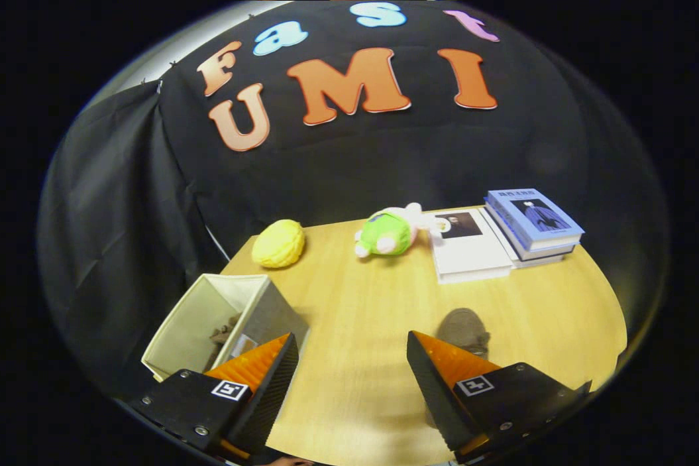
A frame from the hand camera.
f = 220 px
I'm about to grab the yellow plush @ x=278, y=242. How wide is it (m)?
0.148 metres
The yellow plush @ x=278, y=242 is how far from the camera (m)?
0.560 metres
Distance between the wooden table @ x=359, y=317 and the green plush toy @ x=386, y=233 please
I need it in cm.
20.1 centimetres
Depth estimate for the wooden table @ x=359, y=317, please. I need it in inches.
15.7 inches
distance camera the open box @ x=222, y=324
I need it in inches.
14.7 inches
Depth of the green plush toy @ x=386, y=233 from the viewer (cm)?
44.6 centimetres
